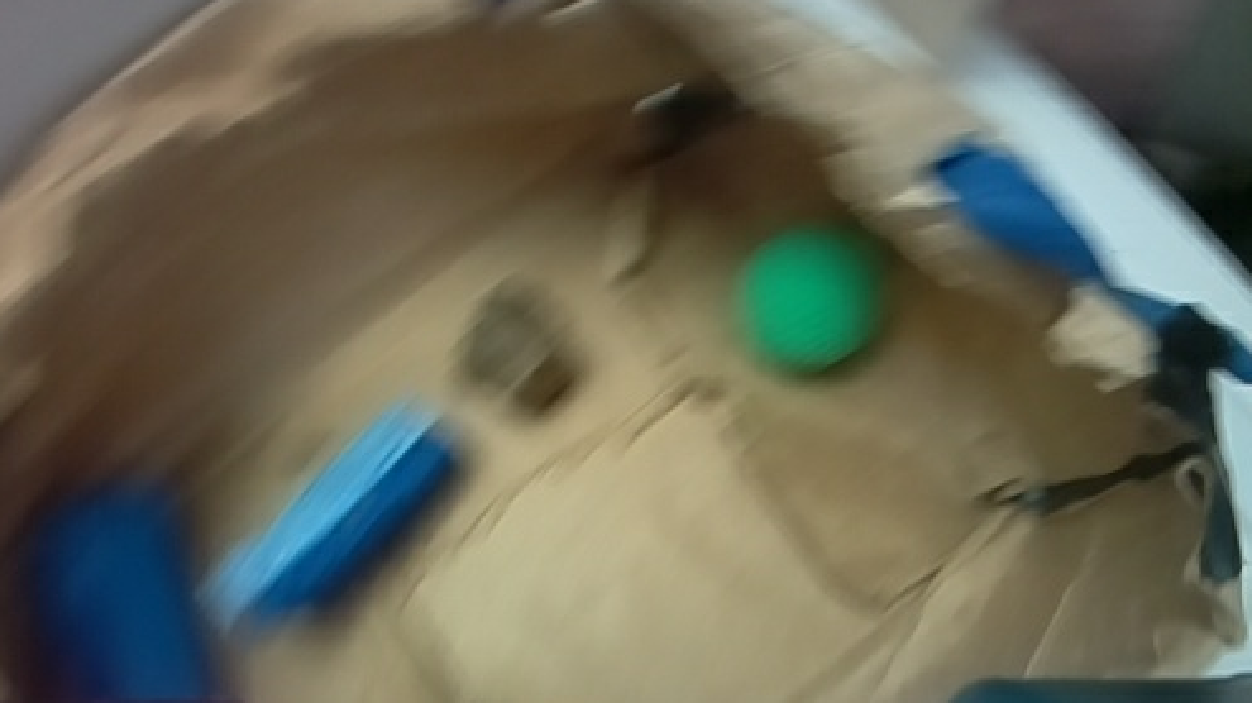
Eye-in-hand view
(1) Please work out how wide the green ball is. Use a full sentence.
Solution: The real-world width of the green ball is close to 1.6 inches.
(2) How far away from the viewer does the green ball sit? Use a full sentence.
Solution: From where the picture was taken, the green ball is about 8.9 inches away.
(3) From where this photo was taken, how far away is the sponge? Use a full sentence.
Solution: By my estimate, the sponge is 8.3 inches from the camera.
